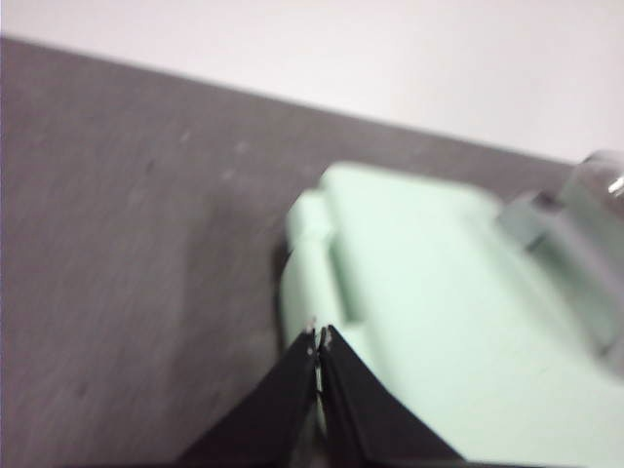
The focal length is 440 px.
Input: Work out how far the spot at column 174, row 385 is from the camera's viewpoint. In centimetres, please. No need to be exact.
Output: I'd estimate 27 cm.
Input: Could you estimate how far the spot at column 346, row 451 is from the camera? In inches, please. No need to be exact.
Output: Roughly 3 in from the viewpoint.
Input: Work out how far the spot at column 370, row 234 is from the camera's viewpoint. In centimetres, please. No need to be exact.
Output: Around 30 cm.
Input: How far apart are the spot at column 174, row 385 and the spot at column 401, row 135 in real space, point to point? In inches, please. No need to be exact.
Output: The distance is about 23 in.
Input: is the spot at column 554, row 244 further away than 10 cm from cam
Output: Yes.
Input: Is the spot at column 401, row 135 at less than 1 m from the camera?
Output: Yes.
